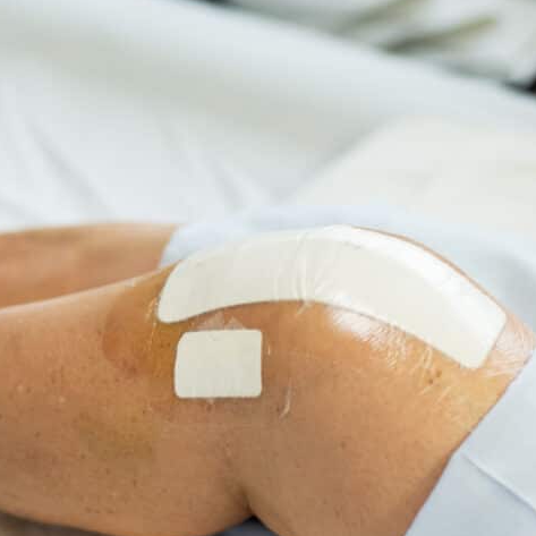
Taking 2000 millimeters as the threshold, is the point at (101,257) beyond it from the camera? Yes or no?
no
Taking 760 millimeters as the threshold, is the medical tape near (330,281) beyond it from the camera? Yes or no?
yes
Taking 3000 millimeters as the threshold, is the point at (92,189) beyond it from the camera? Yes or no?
no
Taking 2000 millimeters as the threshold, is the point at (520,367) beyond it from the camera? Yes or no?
no
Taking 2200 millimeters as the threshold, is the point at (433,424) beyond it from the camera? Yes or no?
no
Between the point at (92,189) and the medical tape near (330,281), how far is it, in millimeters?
481
